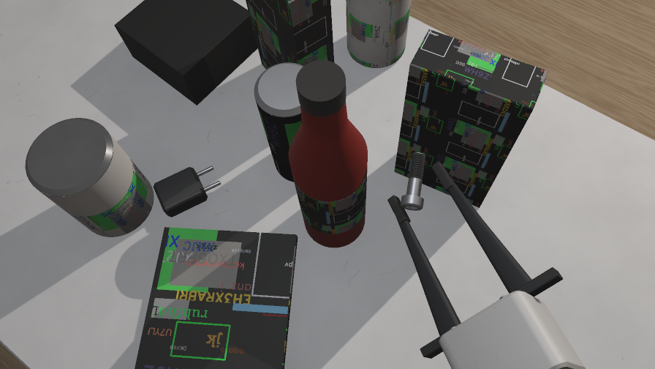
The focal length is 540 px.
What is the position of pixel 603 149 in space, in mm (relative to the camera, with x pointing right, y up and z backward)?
(281, 35, -553)

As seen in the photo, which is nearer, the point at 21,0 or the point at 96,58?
the point at 96,58

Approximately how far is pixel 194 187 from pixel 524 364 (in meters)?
0.358

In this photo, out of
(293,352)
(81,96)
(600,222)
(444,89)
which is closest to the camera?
(444,89)

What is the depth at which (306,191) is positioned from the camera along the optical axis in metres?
0.415

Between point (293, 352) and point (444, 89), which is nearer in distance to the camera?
point (444, 89)

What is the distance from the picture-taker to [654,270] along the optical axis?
0.500 meters

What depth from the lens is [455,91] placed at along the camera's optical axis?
15.48 inches

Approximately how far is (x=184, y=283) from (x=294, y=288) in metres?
0.103

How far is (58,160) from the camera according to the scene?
451 mm

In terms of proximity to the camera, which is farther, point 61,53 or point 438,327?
point 61,53

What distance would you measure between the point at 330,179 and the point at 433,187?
0.183m

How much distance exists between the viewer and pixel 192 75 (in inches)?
22.08

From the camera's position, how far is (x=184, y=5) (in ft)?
1.924

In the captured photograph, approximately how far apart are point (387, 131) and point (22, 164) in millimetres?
390

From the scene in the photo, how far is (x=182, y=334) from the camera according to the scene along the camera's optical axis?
0.486 m

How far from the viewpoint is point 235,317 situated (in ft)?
1.610

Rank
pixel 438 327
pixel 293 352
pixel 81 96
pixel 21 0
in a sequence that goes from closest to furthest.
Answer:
pixel 438 327, pixel 293 352, pixel 81 96, pixel 21 0

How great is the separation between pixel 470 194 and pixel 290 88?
7.96 inches

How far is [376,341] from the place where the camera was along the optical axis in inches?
19.11

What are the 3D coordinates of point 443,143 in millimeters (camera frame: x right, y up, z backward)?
(99, 35, -463)

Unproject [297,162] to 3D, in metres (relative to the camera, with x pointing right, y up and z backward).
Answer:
(-0.021, 0.016, -0.394)

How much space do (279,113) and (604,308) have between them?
0.336 meters
